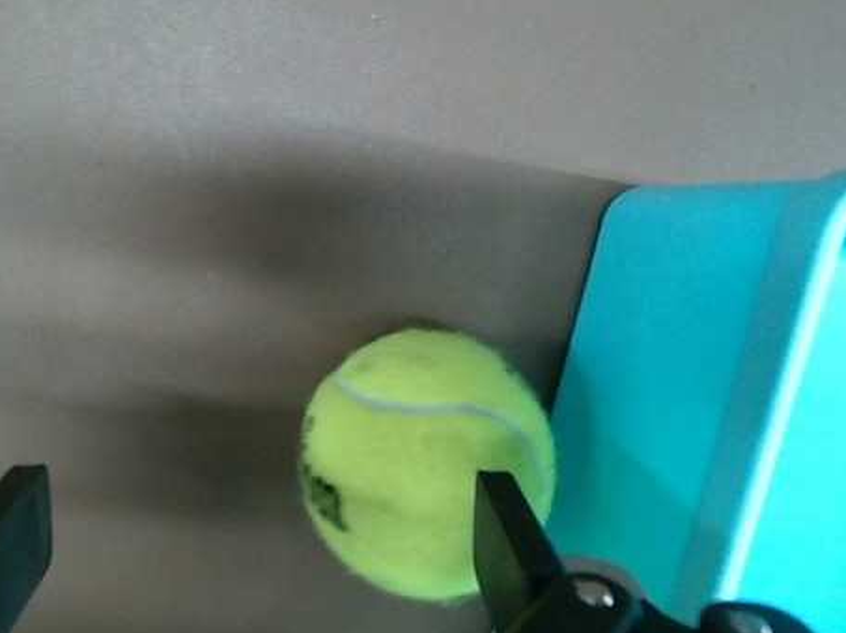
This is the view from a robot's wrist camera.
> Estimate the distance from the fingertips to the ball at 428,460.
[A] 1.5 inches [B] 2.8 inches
[A]
